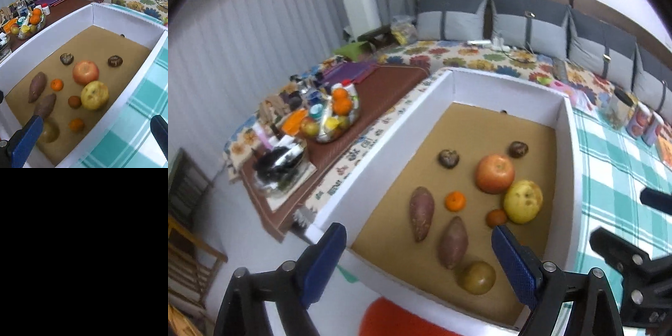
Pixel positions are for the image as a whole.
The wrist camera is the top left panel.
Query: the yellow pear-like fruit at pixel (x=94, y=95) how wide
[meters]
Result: roughly 0.06 m
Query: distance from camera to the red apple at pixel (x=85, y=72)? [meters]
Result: roughly 0.30 m
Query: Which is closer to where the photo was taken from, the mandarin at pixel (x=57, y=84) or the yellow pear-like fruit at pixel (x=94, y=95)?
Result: the yellow pear-like fruit
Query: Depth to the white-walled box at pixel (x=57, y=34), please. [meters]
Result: roughly 0.39 m
